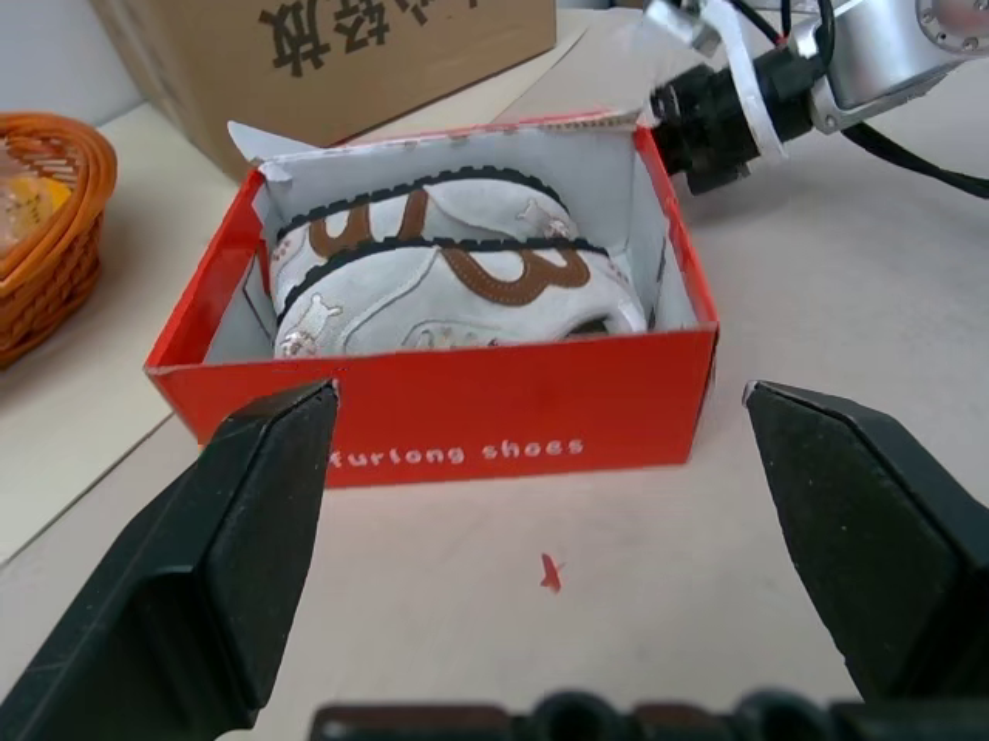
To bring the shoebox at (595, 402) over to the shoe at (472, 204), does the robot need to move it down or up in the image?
up
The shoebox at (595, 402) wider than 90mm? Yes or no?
yes
